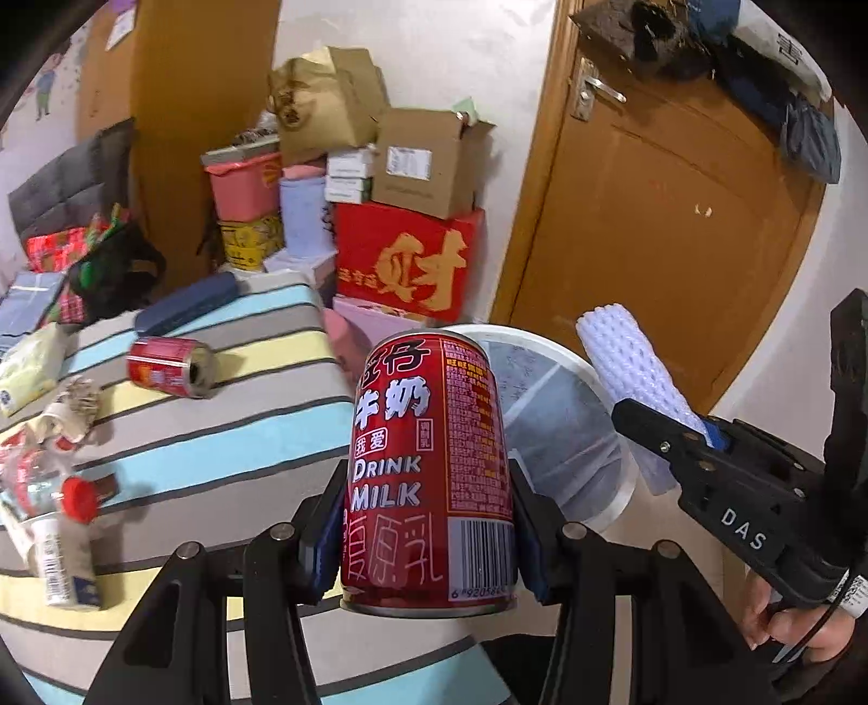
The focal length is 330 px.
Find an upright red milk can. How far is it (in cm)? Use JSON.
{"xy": [429, 467], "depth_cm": 8.1}
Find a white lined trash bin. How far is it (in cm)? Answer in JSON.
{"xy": [563, 428], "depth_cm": 34.0}
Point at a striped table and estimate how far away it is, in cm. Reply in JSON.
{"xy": [228, 434], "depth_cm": 21.9}
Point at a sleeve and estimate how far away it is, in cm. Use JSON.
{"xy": [630, 379], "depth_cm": 14.5}
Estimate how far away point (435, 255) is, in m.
0.806
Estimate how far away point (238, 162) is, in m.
0.646
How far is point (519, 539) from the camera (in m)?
0.082
